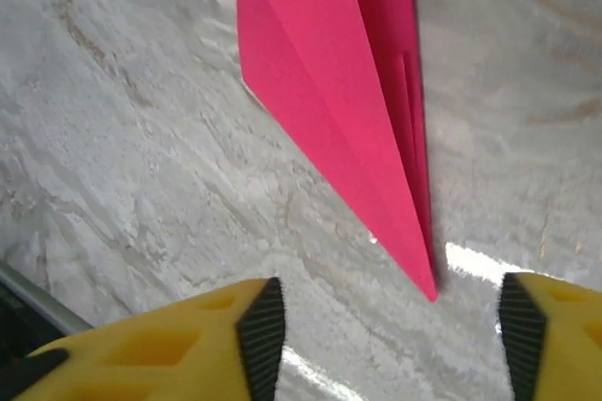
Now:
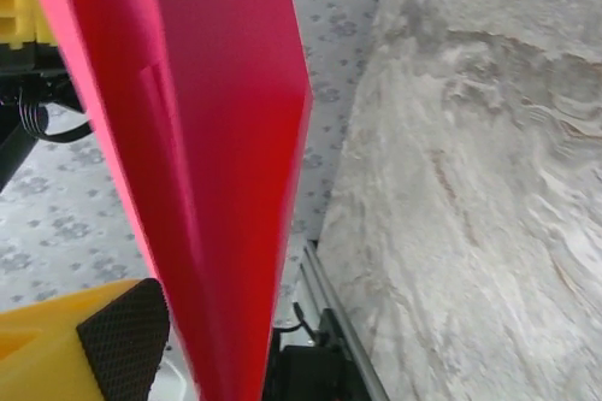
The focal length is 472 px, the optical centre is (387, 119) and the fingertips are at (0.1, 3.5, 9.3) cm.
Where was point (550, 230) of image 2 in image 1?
[233, 55]
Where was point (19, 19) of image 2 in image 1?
out of view
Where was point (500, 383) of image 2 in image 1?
[216, 245]
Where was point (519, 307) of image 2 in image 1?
[217, 156]
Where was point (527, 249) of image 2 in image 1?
[212, 87]
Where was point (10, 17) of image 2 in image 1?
out of view
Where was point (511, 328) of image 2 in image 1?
[213, 182]
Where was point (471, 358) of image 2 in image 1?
[176, 234]
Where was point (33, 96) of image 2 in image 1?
out of view
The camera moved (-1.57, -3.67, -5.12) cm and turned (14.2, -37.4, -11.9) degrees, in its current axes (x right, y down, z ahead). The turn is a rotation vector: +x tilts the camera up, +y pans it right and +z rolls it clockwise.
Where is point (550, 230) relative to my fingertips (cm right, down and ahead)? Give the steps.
In image 1: (233, 55)
Lens distortion: small
Without the rotation = (233, 55) rotated by (-14.2, 37.4, 11.9) degrees = (556, 179)
Disparity in y = 179 - 230 = -51 px
Pixels from centre = 179 - 119 = 60 px
Depth = (focal length × move down - pixels from centre × move ahead) / disparity = (472 × (-3.67) - 60 × (-5.12)) / (-51) = (-1732.24 - (-307.2)) / (-51) = -1425.04 / (-51) = 27.9 cm
Right of the camera = (x - centre x) × depth / focal length = (550 - 387) × 27.9 / 472 = 9.6 cm
Down from the camera = (y - centre y) × depth / focal length = (230 - 119) × 27.9 / 472 = 6.6 cm
Offset = (right, down, depth) - fingertips = (9.6, 6.6, 27.9) - (0.1, 3.5, 9.3) = (9.5, 3.1, 18.6) cm
Would the fingertips close on that exact spot? no
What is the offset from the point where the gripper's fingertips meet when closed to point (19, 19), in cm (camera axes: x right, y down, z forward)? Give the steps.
In image 1: out of view, so can't triangulate
Depth ≈ 15.6 cm
Right of the camera ≈ -12.3 cm
Down from the camera ≈ -3.4 cm
Offset = (right, down, depth) - fingertips = (-12.3, -3.4, 15.6) - (0.1, 3.5, 9.3) = (-12.4, -6.9, 6.3) cm
Would the fingertips close on that exact spot? no
